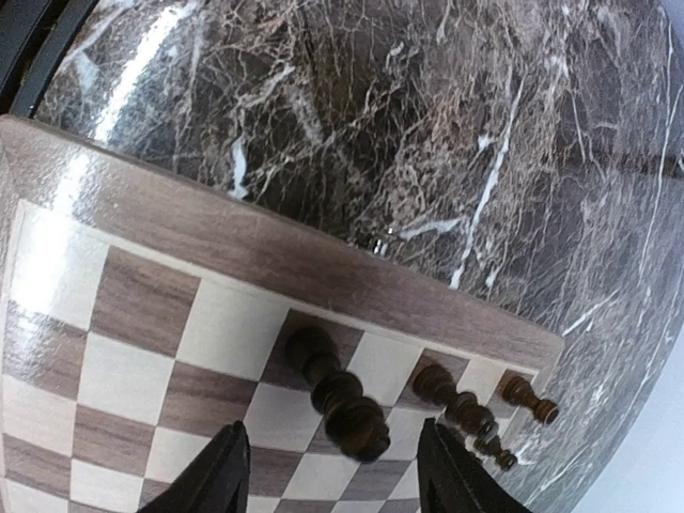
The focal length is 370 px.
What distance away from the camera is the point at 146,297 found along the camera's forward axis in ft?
0.337

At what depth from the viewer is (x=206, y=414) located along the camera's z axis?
119 millimetres

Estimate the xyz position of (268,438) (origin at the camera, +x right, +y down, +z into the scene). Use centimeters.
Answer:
(-2.5, 7.1, 13.0)

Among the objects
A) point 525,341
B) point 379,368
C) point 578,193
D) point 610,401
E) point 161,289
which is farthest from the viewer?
point 610,401

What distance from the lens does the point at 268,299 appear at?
11.7 centimetres

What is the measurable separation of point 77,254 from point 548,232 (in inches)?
9.03

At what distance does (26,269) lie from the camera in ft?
0.282

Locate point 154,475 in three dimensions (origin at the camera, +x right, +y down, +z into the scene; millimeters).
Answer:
(-71, 87, 117)

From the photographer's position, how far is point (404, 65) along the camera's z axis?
0.453ft

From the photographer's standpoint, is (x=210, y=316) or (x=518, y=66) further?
(x=518, y=66)

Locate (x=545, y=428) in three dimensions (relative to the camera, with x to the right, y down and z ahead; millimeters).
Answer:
(184, 147, 256)

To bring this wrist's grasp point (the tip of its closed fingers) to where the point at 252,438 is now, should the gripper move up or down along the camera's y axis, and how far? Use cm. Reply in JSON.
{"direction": "down", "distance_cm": 1.8}

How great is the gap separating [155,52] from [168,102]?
0.064ft

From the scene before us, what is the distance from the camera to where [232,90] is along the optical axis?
11.9 cm

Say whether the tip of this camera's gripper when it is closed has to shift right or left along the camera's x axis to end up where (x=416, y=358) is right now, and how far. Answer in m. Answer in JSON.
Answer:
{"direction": "right", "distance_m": 0.034}

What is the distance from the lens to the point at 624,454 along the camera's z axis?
0.393 m

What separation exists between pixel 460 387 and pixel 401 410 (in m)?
0.032

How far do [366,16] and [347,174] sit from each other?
0.223ft

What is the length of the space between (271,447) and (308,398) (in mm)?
27

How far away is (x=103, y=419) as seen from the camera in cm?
10.5

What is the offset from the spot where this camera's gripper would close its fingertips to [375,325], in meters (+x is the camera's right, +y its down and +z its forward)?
(0.016, -0.027, 0.040)

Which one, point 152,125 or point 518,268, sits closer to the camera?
point 152,125

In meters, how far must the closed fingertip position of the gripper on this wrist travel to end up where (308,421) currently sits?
0.044

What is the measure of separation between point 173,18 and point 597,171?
0.849ft

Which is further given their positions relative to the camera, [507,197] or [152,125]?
[507,197]

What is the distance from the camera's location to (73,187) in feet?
0.286

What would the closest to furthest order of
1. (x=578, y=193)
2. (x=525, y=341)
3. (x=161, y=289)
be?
(x=161, y=289) < (x=525, y=341) < (x=578, y=193)
